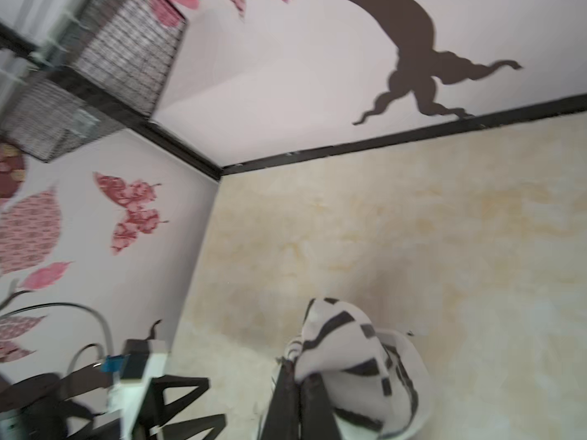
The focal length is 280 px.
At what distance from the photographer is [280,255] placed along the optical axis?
56.8 cm

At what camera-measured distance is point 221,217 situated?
73.1 cm

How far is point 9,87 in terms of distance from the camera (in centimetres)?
49.2

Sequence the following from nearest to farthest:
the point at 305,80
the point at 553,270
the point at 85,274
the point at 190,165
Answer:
the point at 553,270, the point at 305,80, the point at 85,274, the point at 190,165

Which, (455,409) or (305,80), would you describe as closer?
(455,409)

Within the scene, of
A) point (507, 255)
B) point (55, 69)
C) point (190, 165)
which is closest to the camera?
point (507, 255)

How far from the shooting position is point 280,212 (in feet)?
2.002

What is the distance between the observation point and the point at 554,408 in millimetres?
280

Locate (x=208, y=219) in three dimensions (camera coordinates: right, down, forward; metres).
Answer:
(-0.252, -0.002, 0.825)

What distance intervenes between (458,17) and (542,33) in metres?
0.102

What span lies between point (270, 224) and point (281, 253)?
3.00 inches

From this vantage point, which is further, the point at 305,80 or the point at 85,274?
the point at 85,274

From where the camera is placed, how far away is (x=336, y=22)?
380mm

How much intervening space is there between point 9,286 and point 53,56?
0.392 m

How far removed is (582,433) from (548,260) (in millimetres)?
159

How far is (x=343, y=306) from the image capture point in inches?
4.03

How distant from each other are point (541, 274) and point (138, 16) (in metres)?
0.635

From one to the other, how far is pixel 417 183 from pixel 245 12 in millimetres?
354

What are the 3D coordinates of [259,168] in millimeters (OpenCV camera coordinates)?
(-87, -125, 717)

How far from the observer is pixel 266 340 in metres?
0.518

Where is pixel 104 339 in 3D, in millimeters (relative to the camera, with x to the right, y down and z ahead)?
(-415, 245, 622)

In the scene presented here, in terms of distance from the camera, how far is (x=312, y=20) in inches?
15.12

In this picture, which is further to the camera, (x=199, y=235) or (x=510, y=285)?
(x=199, y=235)
